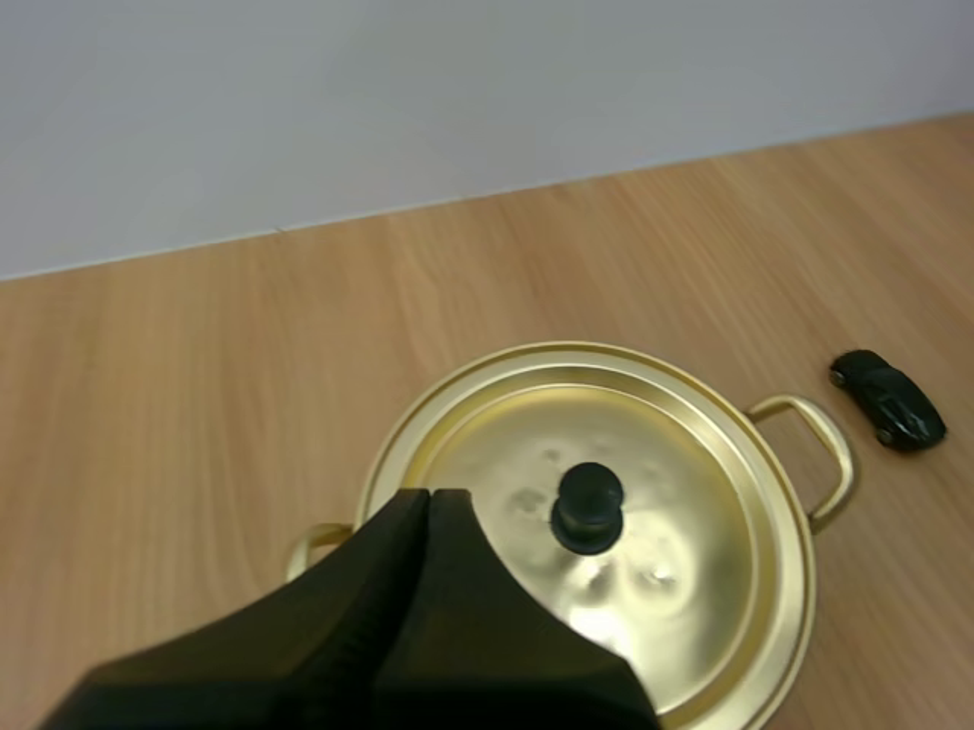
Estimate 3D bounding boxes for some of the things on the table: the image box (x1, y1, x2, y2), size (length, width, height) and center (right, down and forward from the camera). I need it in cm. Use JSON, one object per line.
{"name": "black toy car", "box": [829, 350, 947, 452], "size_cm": [6.3, 2.8, 2.0], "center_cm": [22.3, 2.2, 32.7]}

